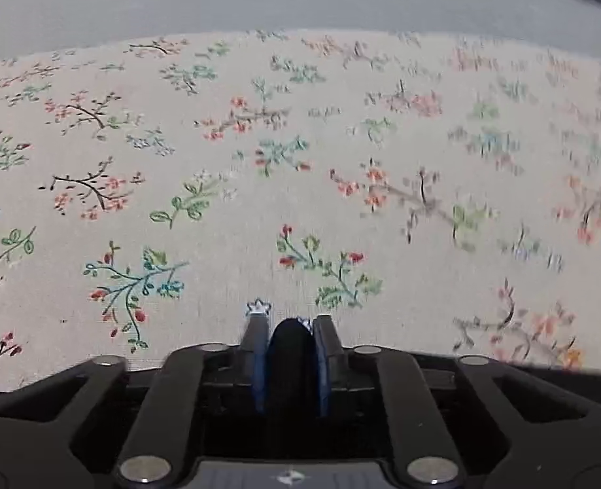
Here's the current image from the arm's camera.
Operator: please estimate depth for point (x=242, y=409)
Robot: 89 millimeters
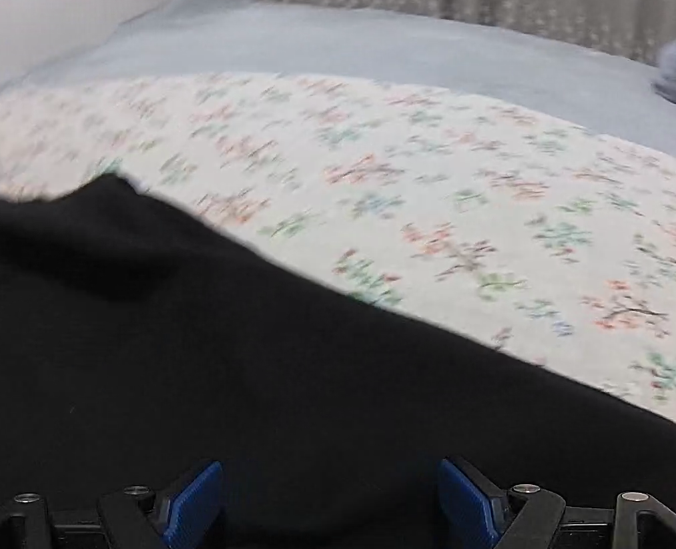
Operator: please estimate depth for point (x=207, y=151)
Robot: 380 millimeters
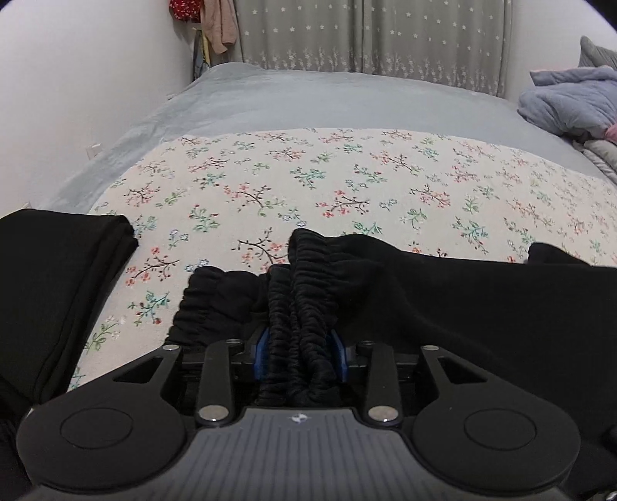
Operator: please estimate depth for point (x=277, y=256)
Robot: 247 millimeters
